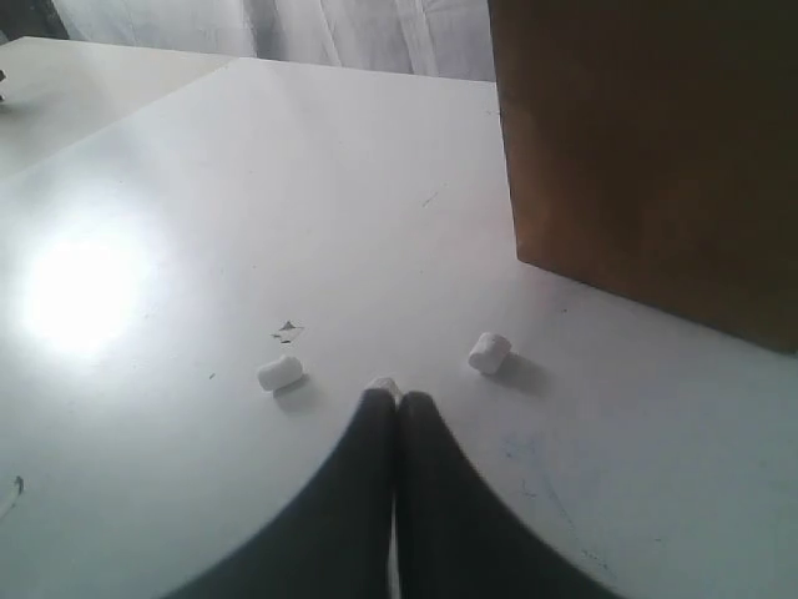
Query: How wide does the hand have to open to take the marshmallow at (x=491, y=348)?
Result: 22 mm
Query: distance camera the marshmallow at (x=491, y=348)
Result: 442 mm
